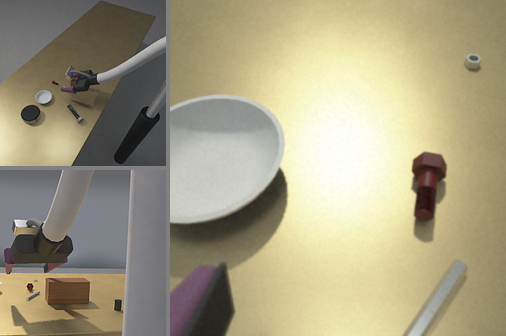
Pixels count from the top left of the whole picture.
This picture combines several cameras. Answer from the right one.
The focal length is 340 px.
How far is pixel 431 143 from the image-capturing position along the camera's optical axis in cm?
19.5

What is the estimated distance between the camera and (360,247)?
6.25 inches

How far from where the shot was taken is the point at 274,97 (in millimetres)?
221

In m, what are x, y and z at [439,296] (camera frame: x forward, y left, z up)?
(0.138, -0.042, -0.053)

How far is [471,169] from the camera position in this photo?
183mm

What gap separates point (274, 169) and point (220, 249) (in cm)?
4.5

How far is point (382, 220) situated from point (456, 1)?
0.221m

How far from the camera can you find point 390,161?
188mm

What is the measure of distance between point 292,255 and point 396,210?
56 millimetres

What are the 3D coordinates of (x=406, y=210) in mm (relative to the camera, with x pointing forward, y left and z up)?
(170, -34, -21)

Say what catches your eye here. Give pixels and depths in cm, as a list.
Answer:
- bolt (427, 185): 16.3 cm
- bowl (202, 159): 18.7 cm
- nut (472, 60): 23.0 cm

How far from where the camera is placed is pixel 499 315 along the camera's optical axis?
0.139 meters

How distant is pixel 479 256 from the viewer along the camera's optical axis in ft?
0.506

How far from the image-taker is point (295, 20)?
0.273 meters

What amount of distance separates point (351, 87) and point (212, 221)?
0.121 metres
